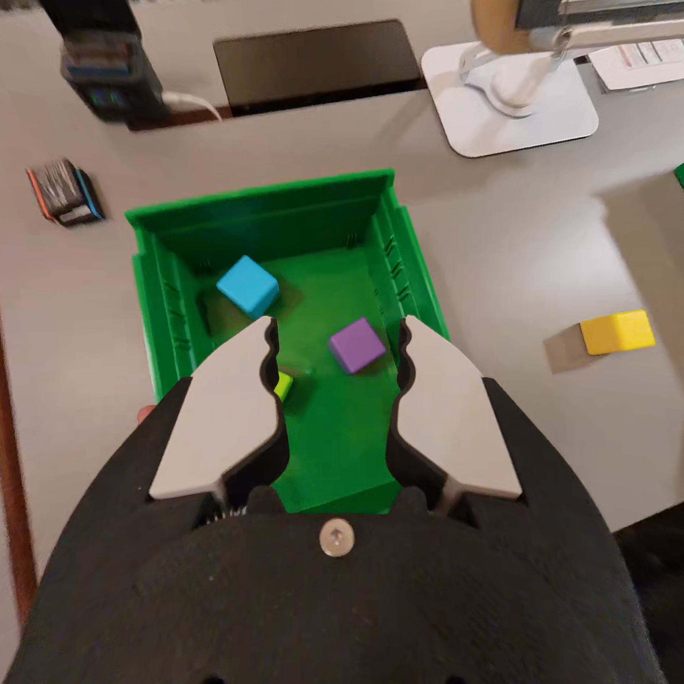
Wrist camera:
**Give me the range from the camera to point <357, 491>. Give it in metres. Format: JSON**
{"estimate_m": 0.290}

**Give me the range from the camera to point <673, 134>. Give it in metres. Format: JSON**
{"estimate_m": 0.412}

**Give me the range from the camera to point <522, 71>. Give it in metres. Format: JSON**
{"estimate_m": 0.389}

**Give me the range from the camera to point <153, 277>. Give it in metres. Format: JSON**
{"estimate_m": 0.219}

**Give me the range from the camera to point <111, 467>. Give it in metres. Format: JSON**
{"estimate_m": 0.065}

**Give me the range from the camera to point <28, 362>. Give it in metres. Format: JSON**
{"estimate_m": 0.279}

